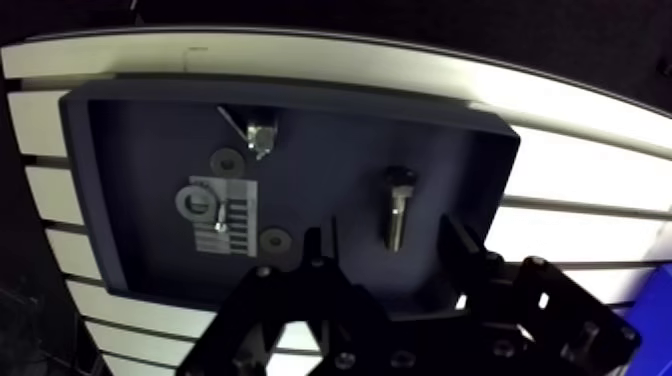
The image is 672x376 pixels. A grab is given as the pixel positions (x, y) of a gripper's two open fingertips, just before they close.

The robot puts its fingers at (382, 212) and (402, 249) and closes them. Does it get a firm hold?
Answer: No

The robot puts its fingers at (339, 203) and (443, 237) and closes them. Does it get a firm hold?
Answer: Yes

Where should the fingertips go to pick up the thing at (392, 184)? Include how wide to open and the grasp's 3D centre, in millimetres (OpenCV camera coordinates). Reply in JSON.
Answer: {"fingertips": [[364, 207], [425, 212]], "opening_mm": 32, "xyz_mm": [38, 9, 195]}

